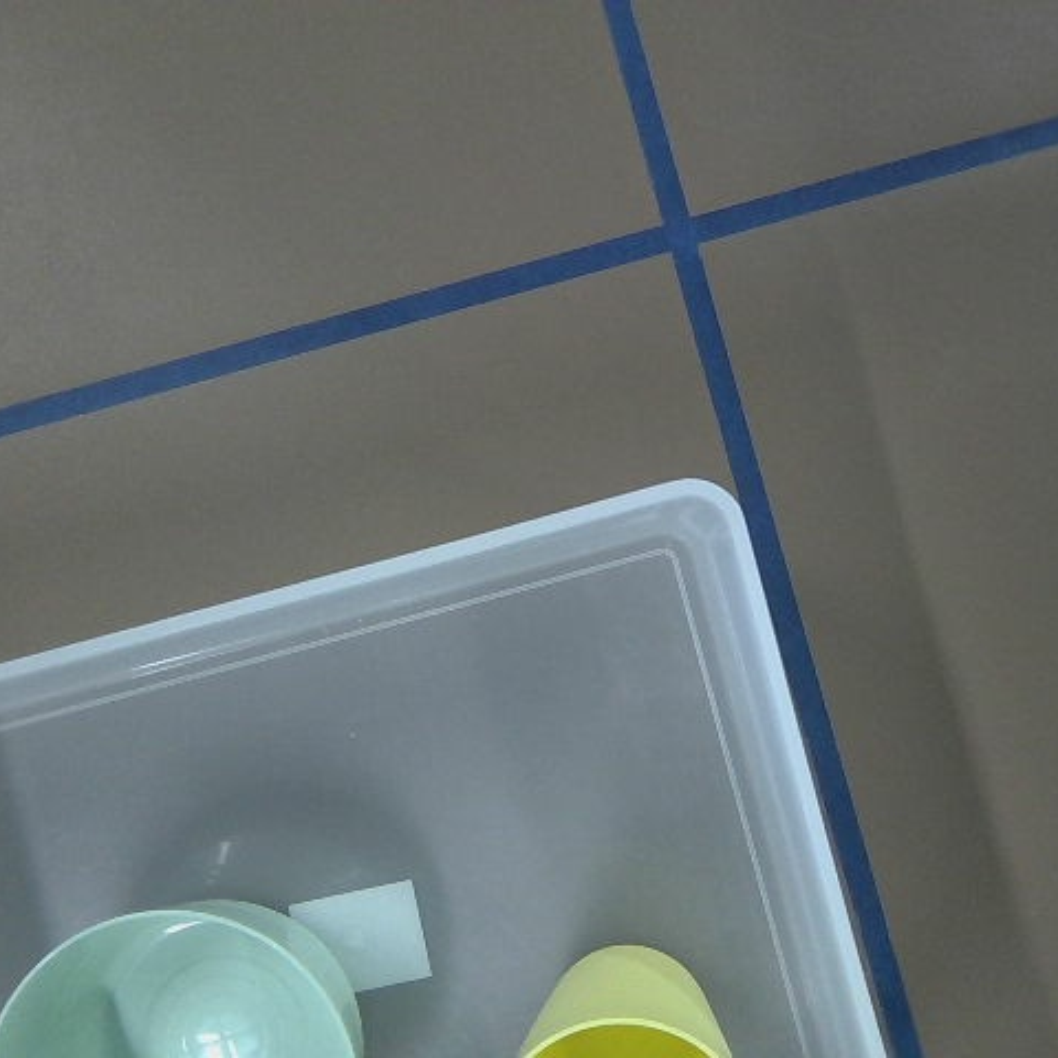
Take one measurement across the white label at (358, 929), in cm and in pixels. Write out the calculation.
Actual size ~ 3.6 cm
Endpoints: (351, 891), (371, 990)
Apparent size = sqrt((371 - 351)**2 + (990 - 891)**2) = 101 px
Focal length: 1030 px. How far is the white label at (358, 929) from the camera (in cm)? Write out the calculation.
Depth = focal length * actual size / apparent size = 1030 * 3.6 / 101 = 36.7 cm
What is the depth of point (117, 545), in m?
0.366
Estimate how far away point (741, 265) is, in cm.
36.9
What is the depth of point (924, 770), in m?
0.364
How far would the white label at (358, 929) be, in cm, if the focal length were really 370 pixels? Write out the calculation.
Depth = focal length * actual size / apparent size = 370 * 3.6 / 101 = 13.2 cm
